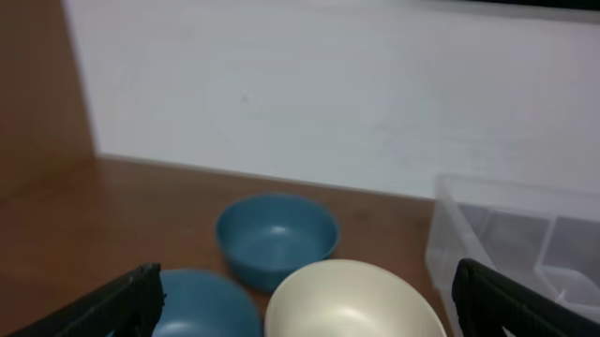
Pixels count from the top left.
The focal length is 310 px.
(1) sideways offset the container located at <277, 233> vs gripper
Solution: 3.9 cm to the left.
(2) How far ahead, along the approach direction, is the container located at <277, 233> from the gripper fingers?
Solution: 32.4 cm.
